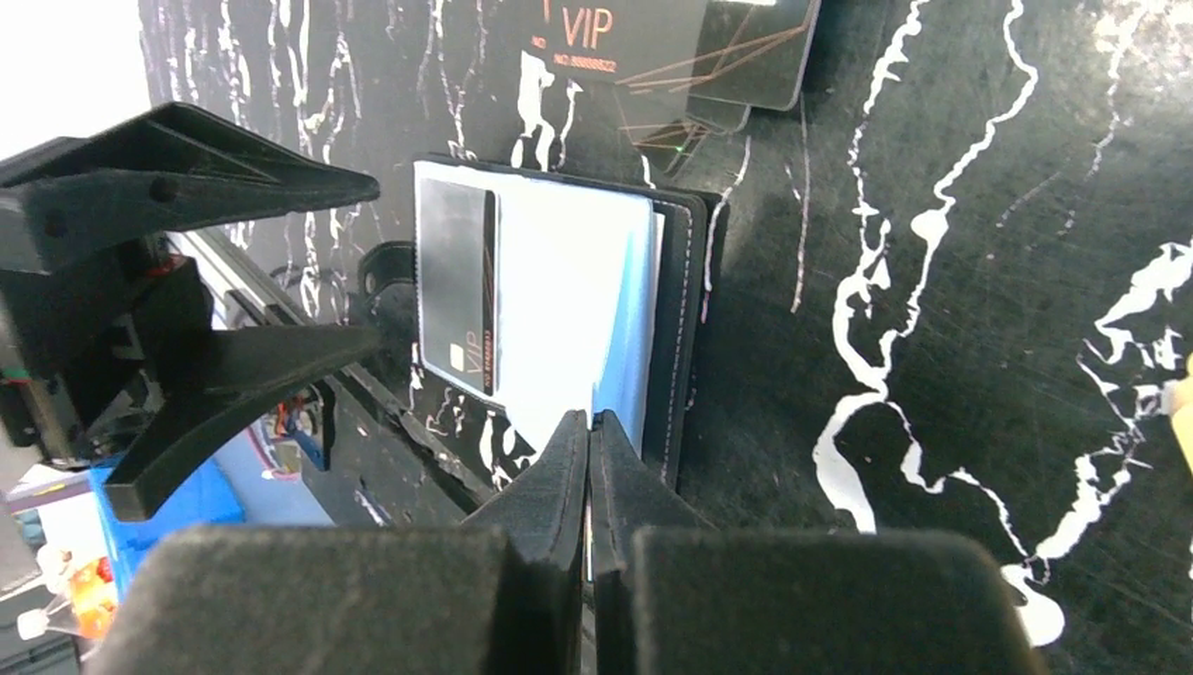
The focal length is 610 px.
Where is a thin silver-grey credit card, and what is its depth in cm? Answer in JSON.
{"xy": [457, 207], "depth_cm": 24.2}
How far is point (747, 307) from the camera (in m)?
0.173
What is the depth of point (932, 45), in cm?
12.8
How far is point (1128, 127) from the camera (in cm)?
11.0
